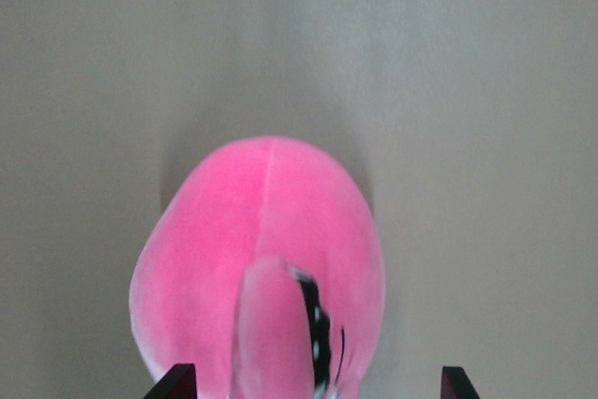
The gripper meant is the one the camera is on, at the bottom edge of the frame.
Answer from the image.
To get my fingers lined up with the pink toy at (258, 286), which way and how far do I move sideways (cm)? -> Left 2.4 cm.
